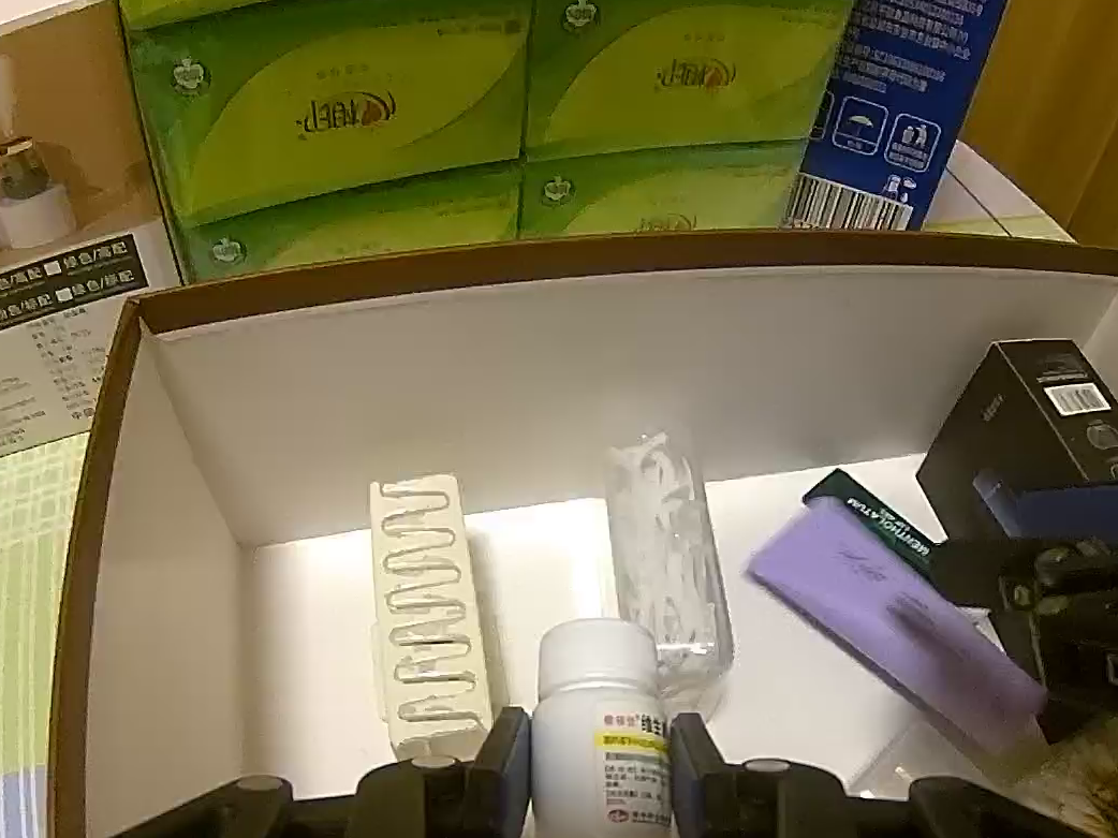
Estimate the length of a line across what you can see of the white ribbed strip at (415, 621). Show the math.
True span ≈ 2.9 cm
Edge pixels: (374, 627), (480, 612)
Span in pixels = sqrt((480 - 374)^2 + (627 - 612)^2) = 107 px
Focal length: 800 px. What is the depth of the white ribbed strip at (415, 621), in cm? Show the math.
Distance = focal length * true span / span in pixels = 800 * 2.9 / 107 = 21.7 cm
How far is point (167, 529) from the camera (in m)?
0.191
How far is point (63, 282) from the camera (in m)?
0.231
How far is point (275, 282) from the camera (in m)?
0.184
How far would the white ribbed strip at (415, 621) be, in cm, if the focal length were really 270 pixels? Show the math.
Distance = focal length * true span / span in pixels = 270 * 2.9 / 107 = 7.3 cm
